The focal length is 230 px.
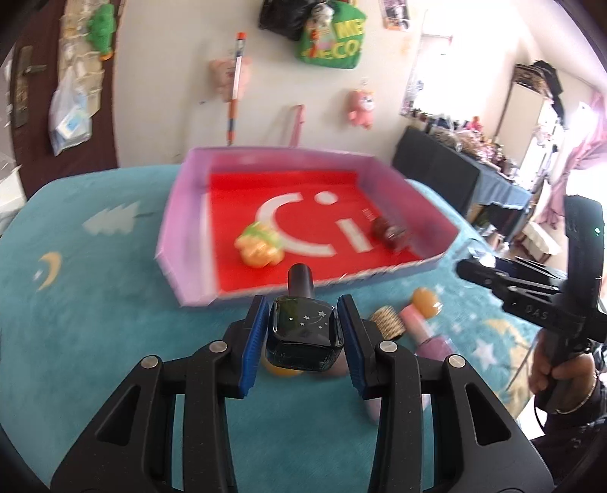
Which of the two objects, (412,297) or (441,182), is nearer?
(412,297)

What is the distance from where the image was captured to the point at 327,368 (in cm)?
10.6

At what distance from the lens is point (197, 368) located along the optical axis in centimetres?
6.2

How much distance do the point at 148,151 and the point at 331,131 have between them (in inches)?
42.36

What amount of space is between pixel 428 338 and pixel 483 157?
1.631 metres

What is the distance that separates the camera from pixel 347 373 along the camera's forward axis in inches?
6.29

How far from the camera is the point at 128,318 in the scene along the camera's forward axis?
15.6 cm

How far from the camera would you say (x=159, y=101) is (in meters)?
0.885

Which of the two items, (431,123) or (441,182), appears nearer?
(441,182)

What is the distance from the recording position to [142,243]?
225mm

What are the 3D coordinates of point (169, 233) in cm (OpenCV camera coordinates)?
(-10.3, -0.7, 16.2)

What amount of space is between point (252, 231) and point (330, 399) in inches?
6.40

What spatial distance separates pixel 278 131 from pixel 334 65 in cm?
48.5

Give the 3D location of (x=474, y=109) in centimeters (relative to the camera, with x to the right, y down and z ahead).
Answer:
(149.0, -114.9, 136.1)

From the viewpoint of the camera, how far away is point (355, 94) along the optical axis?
1119 millimetres

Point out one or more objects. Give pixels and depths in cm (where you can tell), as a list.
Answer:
- dark red jar (388,232): 28.8 cm
- red floor (237,212): 29.7 cm
- teal star-patterned blanket (95,341)

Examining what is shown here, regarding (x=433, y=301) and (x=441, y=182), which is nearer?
(x=433, y=301)

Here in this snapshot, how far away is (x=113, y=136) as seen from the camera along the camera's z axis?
87.3 centimetres
